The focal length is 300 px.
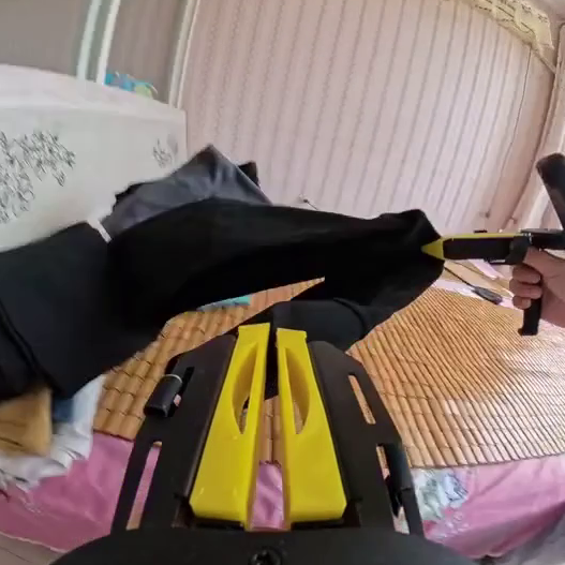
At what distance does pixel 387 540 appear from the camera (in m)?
0.043

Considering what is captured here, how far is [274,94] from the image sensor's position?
206.9 centimetres

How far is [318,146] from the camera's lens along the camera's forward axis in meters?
2.247

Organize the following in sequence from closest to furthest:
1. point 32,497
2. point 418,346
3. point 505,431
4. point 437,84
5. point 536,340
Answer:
1. point 32,497
2. point 505,431
3. point 418,346
4. point 536,340
5. point 437,84

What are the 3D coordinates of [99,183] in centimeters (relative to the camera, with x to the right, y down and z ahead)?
(-69.6, -39.9, 101.6)

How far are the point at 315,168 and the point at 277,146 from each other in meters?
0.347

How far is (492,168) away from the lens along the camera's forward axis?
229.2 centimetres

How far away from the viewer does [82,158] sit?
2.908ft

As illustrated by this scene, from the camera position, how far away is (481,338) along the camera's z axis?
971 millimetres

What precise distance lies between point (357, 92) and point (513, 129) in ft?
4.976

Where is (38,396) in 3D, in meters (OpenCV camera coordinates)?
(-0.347, 0.148, 0.321)

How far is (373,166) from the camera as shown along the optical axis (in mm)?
2313

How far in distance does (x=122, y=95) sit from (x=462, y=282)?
6.429ft

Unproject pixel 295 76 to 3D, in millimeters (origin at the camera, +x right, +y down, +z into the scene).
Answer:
(99, -1552, 2009)

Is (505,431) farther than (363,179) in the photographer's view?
No

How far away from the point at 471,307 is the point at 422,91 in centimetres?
186.6

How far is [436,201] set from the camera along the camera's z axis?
2423 millimetres

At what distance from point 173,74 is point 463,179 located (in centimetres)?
247.3

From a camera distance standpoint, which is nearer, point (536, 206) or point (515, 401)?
point (515, 401)

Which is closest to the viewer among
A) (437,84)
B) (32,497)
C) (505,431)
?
(32,497)

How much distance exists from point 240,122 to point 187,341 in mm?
2040

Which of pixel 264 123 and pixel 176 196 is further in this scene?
pixel 264 123

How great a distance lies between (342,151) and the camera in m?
2.264
